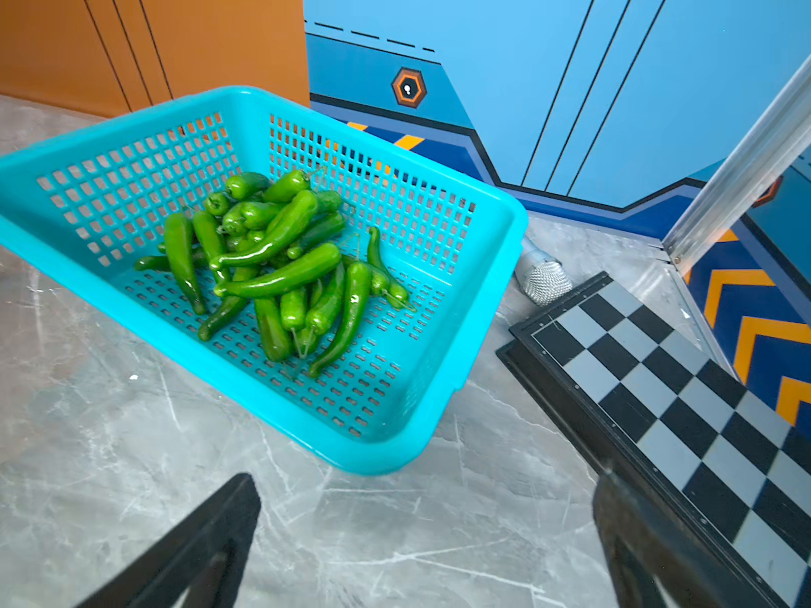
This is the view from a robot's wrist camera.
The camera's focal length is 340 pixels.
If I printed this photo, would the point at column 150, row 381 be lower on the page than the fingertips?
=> No.
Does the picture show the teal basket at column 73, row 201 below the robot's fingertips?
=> No.
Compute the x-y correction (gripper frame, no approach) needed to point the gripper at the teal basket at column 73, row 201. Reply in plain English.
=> The in-plane displacement from the gripper axis to the teal basket at column 73, row 201 amounts to 28.7 centimetres to the left and 3.0 centimetres up.
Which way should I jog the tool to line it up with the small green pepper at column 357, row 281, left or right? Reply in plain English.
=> Hmm, left.
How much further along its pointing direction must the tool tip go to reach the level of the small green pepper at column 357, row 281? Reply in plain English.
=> Approx. 21.2 centimetres.
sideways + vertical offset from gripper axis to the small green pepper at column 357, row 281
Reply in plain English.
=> Move 6.1 centimetres to the left and 3.5 centimetres down.
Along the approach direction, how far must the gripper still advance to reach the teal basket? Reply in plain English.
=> Approximately 21.5 centimetres.
